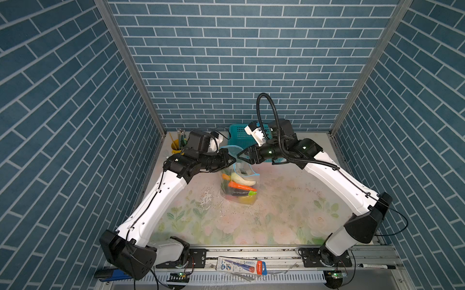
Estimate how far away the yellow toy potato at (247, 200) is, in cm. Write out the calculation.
Physical size ≈ 8.9 cm
Endpoints: (238, 201), (256, 199)
Size in the image = √((256 - 238)² + (201 - 199)²) = 18 px
Focal length ≈ 180 px
Depth = focal length × physical size / size in the image = 180 × 8.9 / 18 = 89.0 cm
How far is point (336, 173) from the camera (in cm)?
47.7
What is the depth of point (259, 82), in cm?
97.7
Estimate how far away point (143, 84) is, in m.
0.98
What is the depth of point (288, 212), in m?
0.89
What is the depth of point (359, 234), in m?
0.46
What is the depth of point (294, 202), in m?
0.92
